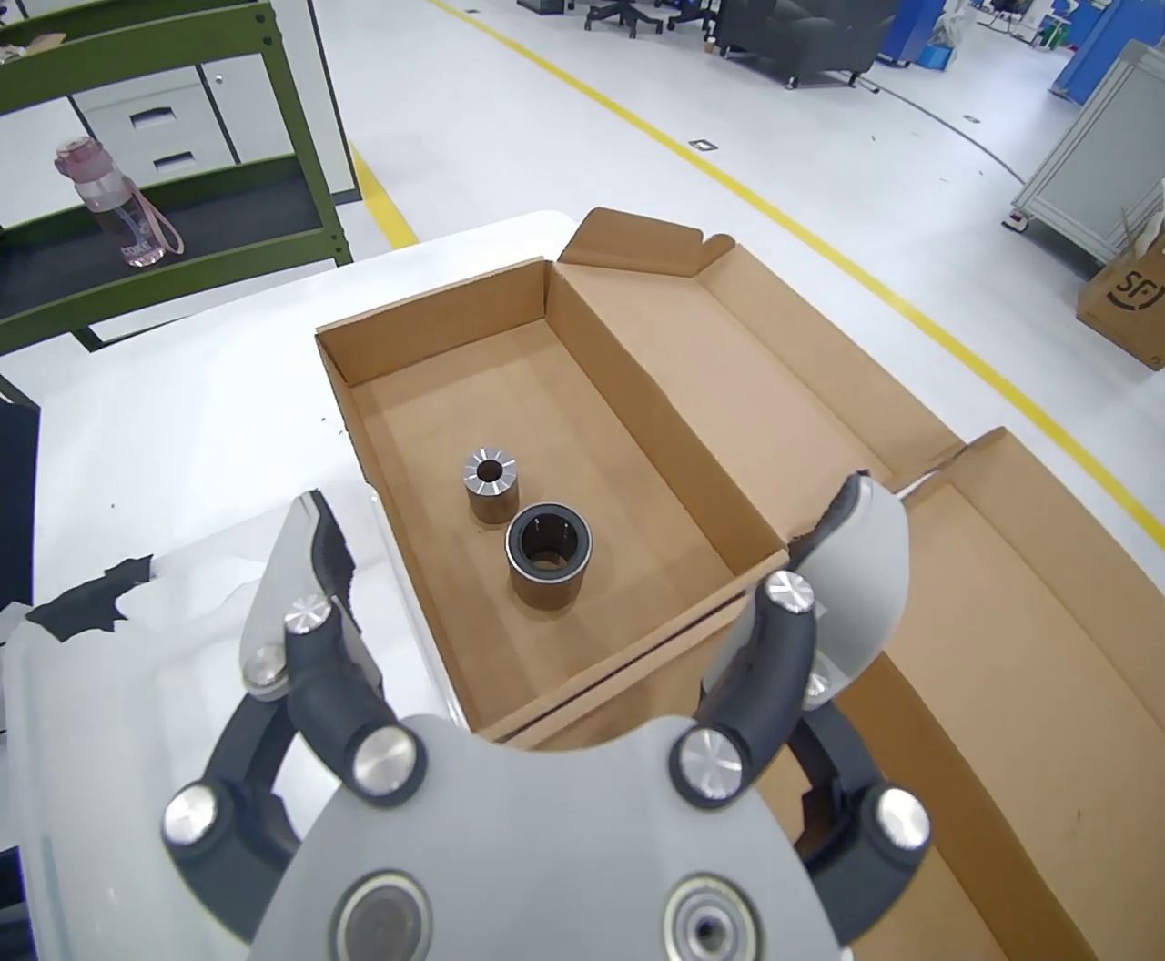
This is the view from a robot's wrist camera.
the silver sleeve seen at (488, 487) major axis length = 59 millimeters
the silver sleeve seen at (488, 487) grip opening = 35 millimeters
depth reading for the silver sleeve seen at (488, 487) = 290 millimeters
